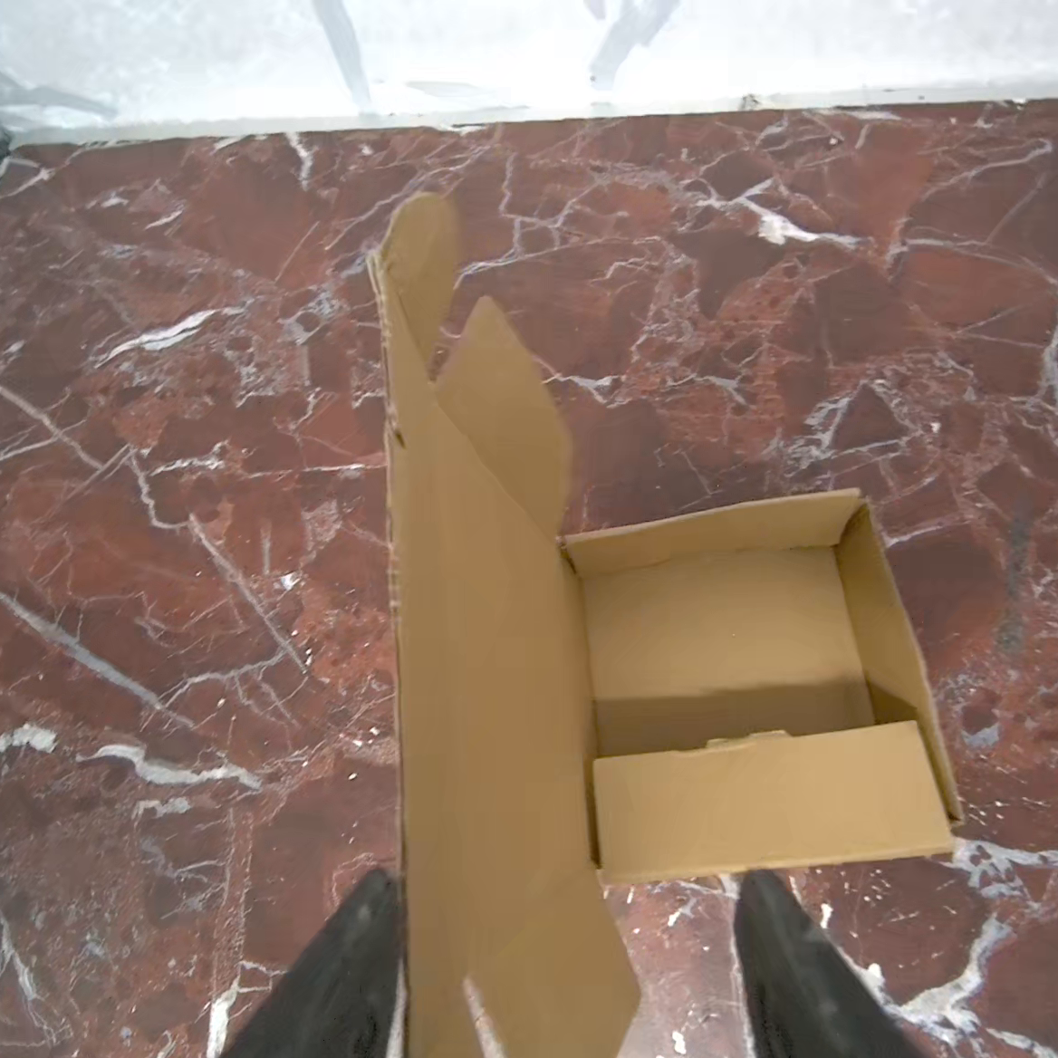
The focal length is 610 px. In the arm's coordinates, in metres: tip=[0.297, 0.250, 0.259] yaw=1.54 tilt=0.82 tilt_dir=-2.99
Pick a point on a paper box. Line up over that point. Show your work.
Paper box: pixel (711, 639)
Going straight down, the gripper lands at: (639, 817)
Offset right in the image ~ 0.040 m
Offset up in the image ~ 0.083 m
Image right, in the arm's axes = (cos(yaw), sin(yaw)) = (cos(1.54), sin(1.54)) = (0.031, 1.000)
Image up, in the arm's axes = (-sin(yaw), cos(yaw)) = (-1.000, 0.031)
Move = offset right * image right + offset up * image up = 0.040 * (0.031, 1.000) + 0.083 * (-1.000, 0.031) = (-0.082, 0.043) m
Goal = tip + move = (0.297, 0.250) + (-0.082, 0.043) = (0.215, 0.293) m
Length of the move = sqrt((-0.082)**2 + 0.043**2) = 0.093 m
Lined up already (within 0.02 m)? 0.093 >= 0.02, so no
